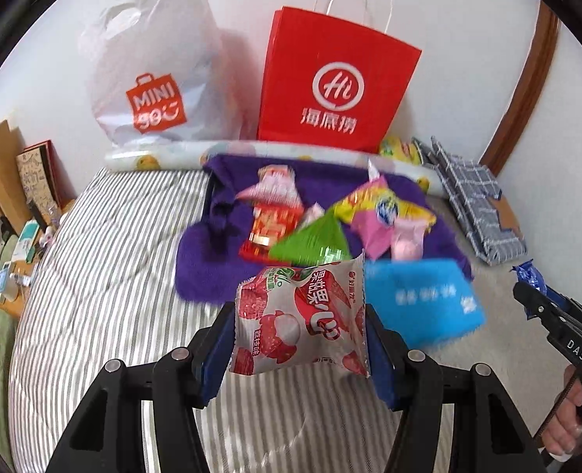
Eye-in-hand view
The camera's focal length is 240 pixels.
> Which of these two is further from the camera: the point at (493, 218), the red paper bag seen at (333, 81)?
A. the red paper bag seen at (333, 81)
B. the point at (493, 218)
B.
> For this image, is the camera closer to the blue tissue pack seen at (423, 297) or not, when compared with the white plastic bag seen at (153, 78)?
A. Yes
B. No
A.
> Compare the depth of the point at (495, 238) and the purple towel seen at (200, 261); which is closer to the camera?
A. the point at (495, 238)
B. the purple towel seen at (200, 261)
B.
> dist the purple towel seen at (200, 261) to the point at (265, 450)?
A. 6.4 inches
B. 18.8 inches
C. 11.0 inches
A.
> how far is it the point at (294, 225) to the long printed roll seen at (157, 160)
A. 16.6 inches
B. 9.6 inches
B.
> please estimate depth for the long printed roll seen at (157, 160)
A. 35.1 inches
B. 20.8 inches
C. 12.3 inches
C.
> Which of the point at (265, 450) and the point at (294, 225) is at the front, depth-wise?
A. the point at (294, 225)
B. the point at (265, 450)
B.
